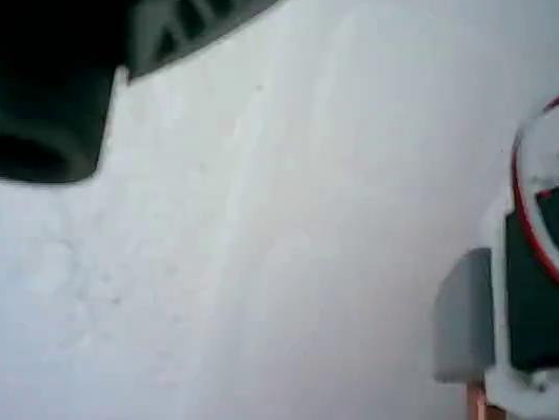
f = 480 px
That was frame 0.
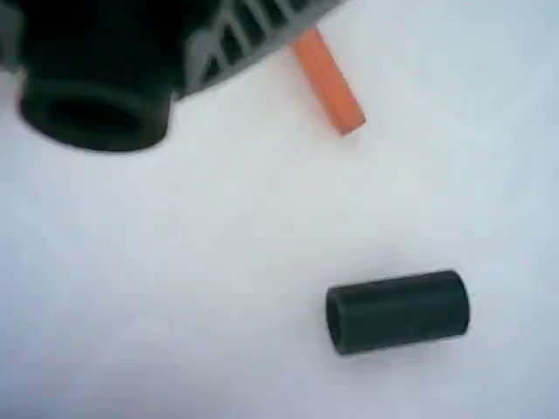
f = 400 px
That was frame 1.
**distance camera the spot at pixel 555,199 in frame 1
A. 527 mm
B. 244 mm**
B. 244 mm

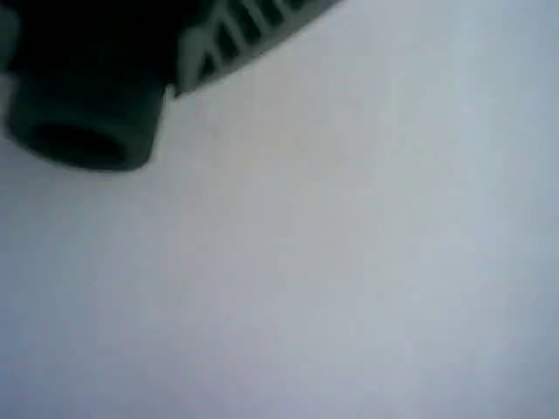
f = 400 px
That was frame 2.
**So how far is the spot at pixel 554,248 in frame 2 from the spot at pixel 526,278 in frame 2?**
11 mm

